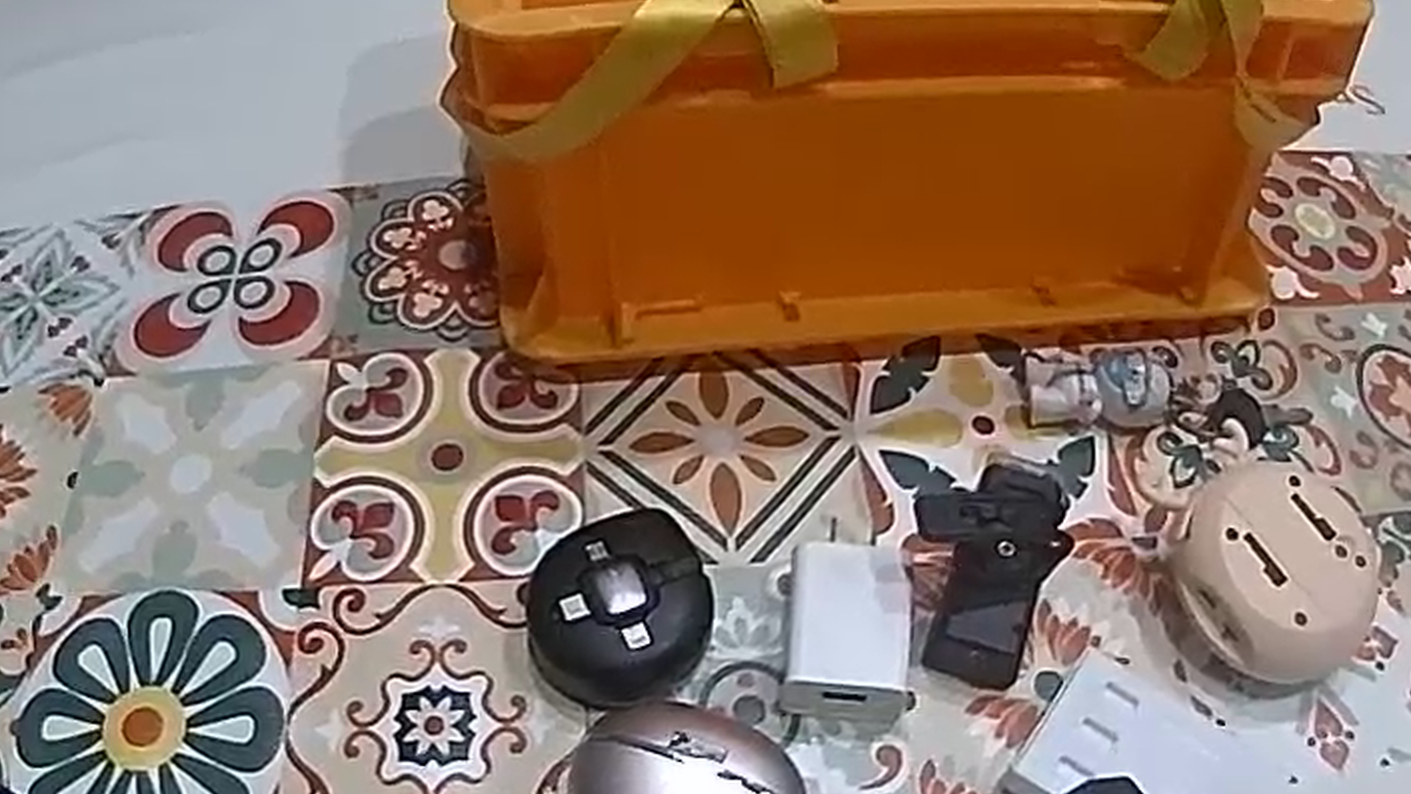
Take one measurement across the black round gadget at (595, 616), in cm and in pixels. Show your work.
True span ≈ 5.3 cm
Endpoints: (530, 634), (709, 586)
Span in the image = √((709 − 530)² + (634 − 586)²) = 185 px
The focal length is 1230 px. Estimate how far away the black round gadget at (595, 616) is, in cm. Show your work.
Depth = focal length × true span ÷ span in the image = 1230 × 5.3 ÷ 185 = 35.2 cm
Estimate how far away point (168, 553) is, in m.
0.400
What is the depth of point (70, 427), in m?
0.441
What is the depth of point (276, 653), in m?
0.372
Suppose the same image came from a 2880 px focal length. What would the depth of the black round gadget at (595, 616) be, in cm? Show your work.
Depth = focal length × true span ÷ span in the image = 2880 × 5.3 ÷ 185 = 82.5 cm
